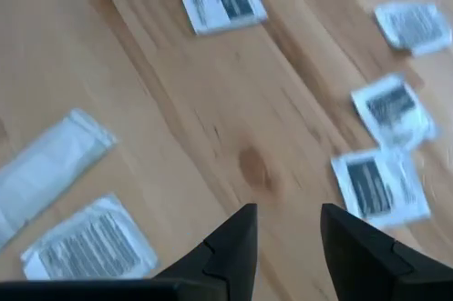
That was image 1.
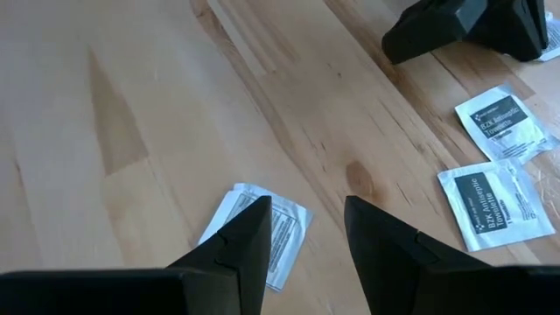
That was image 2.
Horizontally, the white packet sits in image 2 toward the right.
